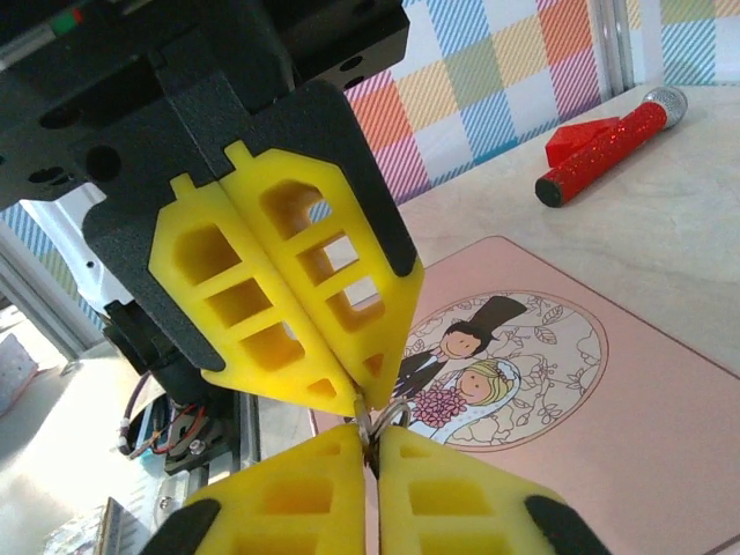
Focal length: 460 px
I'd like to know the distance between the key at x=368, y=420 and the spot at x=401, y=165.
71.4 cm.
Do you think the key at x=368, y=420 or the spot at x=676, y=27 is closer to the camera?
The key at x=368, y=420.
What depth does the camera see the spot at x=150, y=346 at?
39.6 cm.
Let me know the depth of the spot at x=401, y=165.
76.9 cm.
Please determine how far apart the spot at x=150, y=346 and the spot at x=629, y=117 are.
58.3 cm.
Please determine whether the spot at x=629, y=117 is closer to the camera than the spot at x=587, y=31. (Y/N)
Y.
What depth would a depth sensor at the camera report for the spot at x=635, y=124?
53.0 cm.
